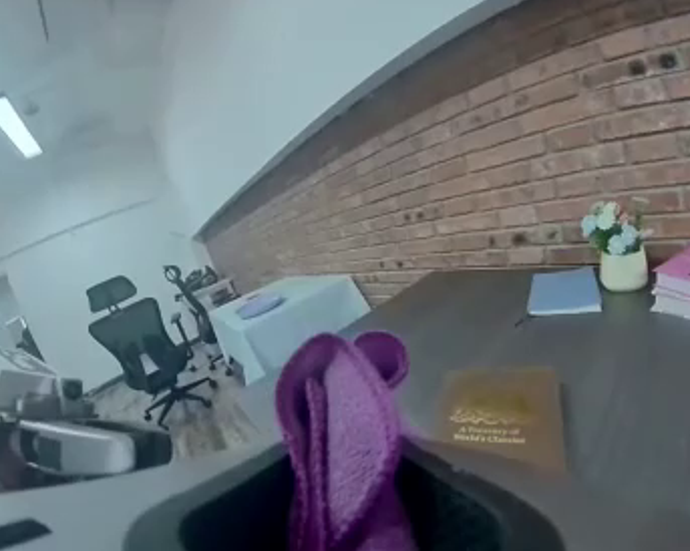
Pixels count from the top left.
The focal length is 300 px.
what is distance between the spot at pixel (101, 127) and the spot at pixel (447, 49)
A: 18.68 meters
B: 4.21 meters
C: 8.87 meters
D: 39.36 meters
B

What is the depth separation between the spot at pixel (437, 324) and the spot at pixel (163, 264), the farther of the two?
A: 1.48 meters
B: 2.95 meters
B

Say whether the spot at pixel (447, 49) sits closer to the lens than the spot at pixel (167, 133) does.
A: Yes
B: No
A

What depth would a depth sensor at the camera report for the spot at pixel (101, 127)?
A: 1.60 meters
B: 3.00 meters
B

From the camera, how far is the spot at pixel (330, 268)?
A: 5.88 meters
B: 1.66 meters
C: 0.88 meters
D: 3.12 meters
B

